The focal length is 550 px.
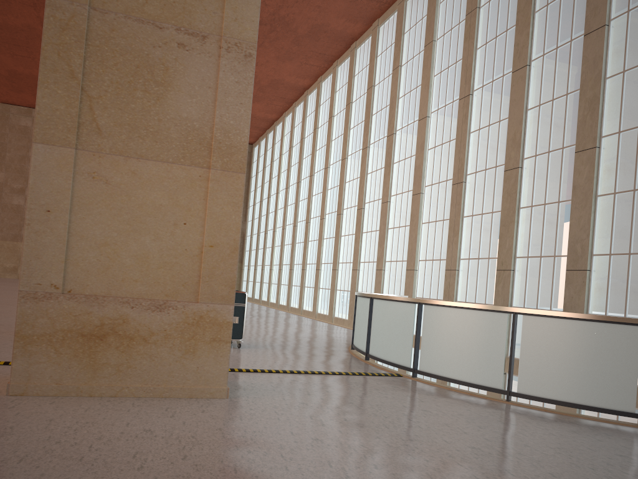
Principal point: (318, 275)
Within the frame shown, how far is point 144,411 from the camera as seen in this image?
737 centimetres

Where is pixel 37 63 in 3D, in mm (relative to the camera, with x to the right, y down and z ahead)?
(-22121, -16598, 43260)

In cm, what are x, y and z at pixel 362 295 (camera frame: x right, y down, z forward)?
(121, 56, 1520)

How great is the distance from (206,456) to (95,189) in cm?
437

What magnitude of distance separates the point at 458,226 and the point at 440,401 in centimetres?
1318

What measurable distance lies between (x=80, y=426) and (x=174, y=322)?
7.46 ft

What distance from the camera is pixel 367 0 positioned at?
2964cm

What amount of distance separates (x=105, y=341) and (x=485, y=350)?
6892mm

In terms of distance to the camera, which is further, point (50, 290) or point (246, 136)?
point (246, 136)

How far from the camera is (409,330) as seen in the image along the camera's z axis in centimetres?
1251

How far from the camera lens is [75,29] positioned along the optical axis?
784cm

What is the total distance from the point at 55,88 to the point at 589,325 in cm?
925

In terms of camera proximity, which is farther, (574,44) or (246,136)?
(574,44)

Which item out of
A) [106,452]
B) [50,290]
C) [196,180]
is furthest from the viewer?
[196,180]

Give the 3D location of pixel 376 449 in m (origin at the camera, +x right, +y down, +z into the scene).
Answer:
(0.67, 2.05, 6.49)

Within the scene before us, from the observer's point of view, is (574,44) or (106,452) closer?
(106,452)

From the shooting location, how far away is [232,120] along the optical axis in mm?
8586

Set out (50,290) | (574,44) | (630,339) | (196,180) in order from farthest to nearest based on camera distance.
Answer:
(574,44), (630,339), (196,180), (50,290)

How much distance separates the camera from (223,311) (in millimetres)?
8575

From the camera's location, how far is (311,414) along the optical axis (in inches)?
315

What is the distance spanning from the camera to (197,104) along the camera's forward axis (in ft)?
27.7

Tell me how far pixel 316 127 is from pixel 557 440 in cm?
3572

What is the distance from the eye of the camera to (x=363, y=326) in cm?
1508
